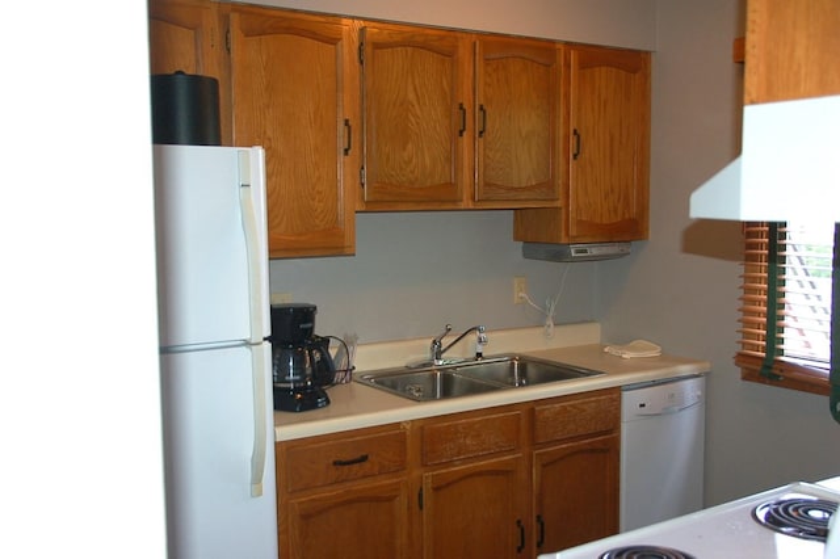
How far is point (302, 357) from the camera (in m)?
2.768
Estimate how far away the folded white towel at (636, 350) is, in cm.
363.3
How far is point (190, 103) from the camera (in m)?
2.330
